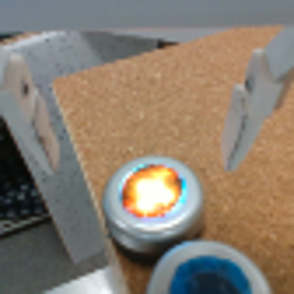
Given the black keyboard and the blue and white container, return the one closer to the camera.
the blue and white container

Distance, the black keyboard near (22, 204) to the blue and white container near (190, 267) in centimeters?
155.9 centimetres

